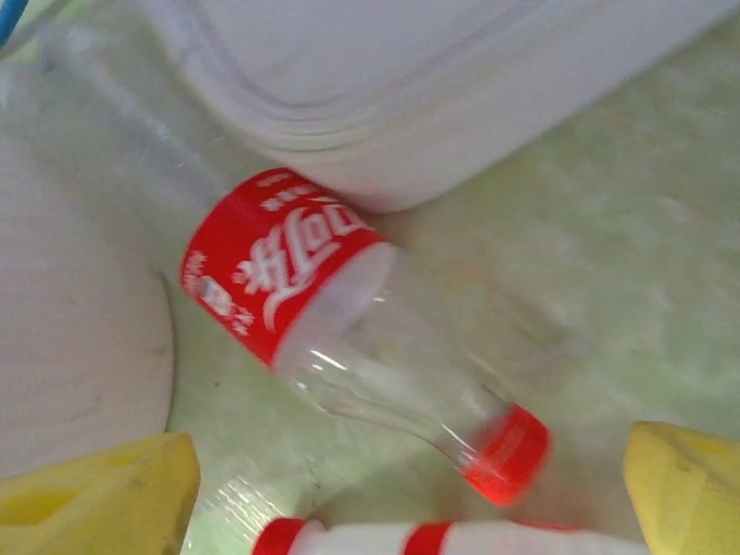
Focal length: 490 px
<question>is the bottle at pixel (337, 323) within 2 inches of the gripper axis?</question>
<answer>yep</answer>
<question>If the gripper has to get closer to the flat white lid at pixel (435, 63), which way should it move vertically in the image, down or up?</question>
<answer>up</answer>
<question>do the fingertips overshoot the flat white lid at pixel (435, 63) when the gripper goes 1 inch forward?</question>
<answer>nope</answer>
